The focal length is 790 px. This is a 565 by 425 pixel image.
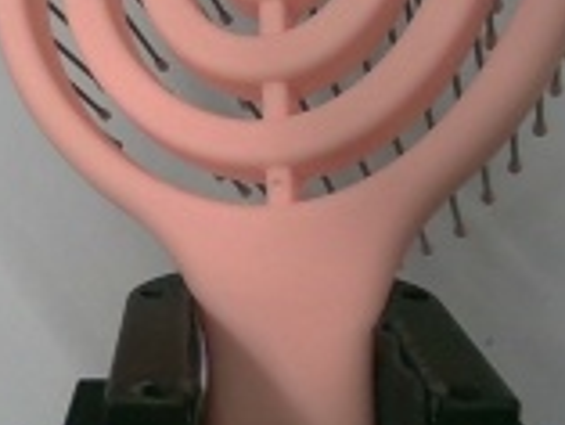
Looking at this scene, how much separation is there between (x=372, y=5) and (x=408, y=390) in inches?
1.70

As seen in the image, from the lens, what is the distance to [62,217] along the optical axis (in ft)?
0.526

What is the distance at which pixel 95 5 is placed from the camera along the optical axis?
0.092m

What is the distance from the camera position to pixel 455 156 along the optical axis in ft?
0.294

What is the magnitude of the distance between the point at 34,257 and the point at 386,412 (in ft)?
0.324

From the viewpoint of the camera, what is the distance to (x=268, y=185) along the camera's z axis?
9.0 centimetres

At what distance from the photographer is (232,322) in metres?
0.088

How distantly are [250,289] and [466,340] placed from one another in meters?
0.024

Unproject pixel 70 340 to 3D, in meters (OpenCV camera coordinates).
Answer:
(-0.043, 0.026, 0.152)

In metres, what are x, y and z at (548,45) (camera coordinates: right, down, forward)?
(0.028, -0.018, 0.089)

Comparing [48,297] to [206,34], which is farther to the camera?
[48,297]

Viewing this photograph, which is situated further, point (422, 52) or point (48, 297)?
point (48, 297)

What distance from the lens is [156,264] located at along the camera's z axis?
0.514 feet

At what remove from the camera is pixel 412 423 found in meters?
0.075

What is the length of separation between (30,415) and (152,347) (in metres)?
0.081

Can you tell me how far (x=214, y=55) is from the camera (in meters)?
0.092

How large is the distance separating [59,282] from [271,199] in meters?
0.081

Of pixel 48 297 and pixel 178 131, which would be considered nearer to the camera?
pixel 178 131

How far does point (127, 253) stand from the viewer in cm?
15.7

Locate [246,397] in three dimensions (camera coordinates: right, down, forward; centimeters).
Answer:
(-0.4, 2.0, 8.5)
